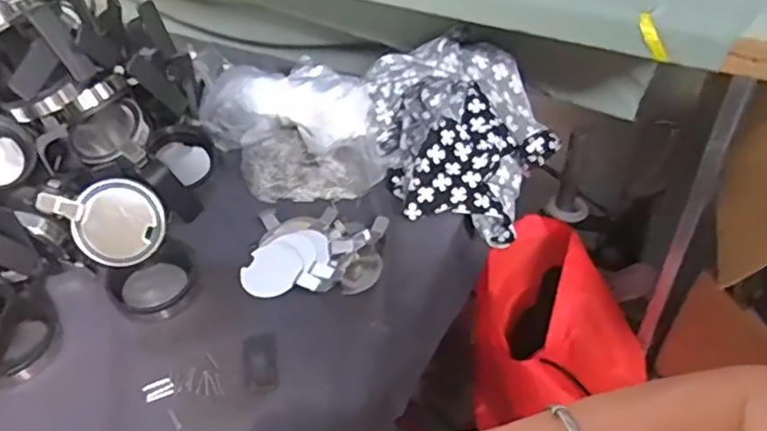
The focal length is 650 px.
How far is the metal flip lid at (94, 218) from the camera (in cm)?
53.1
